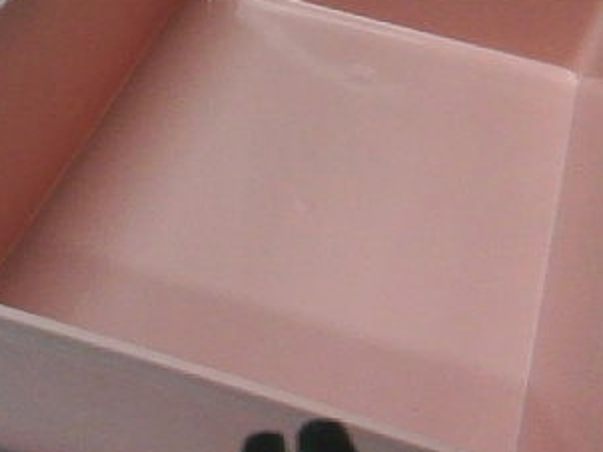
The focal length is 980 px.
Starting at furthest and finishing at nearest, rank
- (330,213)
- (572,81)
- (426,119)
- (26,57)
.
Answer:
(572,81)
(426,119)
(330,213)
(26,57)

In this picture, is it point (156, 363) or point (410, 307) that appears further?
point (410, 307)

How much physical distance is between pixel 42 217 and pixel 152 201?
47 mm

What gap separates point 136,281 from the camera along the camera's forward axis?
0.402m

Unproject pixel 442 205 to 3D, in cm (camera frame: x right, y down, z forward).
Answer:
(6.5, -1.0, 45.1)

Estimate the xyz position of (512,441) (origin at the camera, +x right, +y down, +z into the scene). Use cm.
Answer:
(7.9, 8.1, 37.1)

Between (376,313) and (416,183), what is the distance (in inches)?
3.17

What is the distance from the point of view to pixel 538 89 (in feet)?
1.687

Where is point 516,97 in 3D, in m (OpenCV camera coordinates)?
(0.110, -0.066, 0.508)

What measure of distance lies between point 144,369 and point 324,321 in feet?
0.464

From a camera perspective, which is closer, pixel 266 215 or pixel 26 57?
pixel 26 57

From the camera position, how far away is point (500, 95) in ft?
1.668

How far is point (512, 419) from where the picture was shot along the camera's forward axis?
37.8cm

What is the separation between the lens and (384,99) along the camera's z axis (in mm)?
496

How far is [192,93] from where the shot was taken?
48.3 centimetres

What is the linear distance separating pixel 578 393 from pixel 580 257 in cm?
7.9

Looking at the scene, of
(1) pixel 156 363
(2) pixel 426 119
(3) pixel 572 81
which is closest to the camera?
(1) pixel 156 363

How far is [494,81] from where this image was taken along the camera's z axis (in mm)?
515

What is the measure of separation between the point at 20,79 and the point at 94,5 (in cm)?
6.6

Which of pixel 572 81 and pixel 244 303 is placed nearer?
pixel 244 303

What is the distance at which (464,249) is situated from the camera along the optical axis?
0.434 m

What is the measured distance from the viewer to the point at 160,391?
27.6 centimetres

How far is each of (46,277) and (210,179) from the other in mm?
89
